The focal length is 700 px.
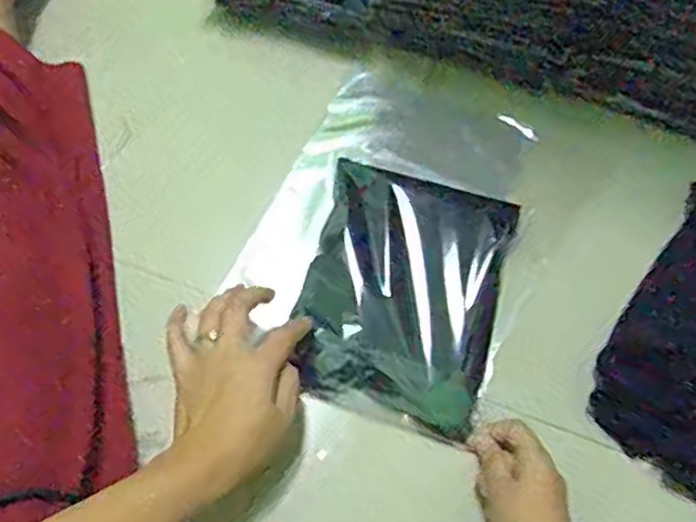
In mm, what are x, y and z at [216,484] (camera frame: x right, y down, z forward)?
(-82, 139, 433)

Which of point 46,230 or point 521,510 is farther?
point 46,230

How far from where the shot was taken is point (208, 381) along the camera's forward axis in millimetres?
466

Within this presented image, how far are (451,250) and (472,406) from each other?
0.122 metres

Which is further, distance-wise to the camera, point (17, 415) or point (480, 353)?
point (480, 353)

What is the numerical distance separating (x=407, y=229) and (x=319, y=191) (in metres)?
0.091

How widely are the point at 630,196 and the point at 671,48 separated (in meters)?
0.123

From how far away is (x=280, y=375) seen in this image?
18.55 inches

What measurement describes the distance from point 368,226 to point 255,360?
0.153 meters

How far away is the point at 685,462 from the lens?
1.686ft

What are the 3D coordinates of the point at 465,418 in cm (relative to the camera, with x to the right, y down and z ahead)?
(8.7, 11.7, 52.4)

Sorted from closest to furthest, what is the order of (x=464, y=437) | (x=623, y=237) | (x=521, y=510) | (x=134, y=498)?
(x=134, y=498)
(x=521, y=510)
(x=464, y=437)
(x=623, y=237)

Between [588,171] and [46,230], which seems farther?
[588,171]

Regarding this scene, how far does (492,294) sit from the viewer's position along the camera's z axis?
1.820ft

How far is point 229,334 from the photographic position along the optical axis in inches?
18.80

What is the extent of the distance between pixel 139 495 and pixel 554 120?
44.7cm

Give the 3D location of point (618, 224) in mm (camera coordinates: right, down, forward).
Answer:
(231, -31, 607)

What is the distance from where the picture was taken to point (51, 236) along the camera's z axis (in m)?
0.542

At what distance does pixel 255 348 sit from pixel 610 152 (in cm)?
35.6

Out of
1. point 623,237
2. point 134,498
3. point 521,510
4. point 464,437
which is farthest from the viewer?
point 623,237

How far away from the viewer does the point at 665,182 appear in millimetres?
604

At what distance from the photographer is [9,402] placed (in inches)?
17.39

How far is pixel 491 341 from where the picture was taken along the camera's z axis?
1.779ft
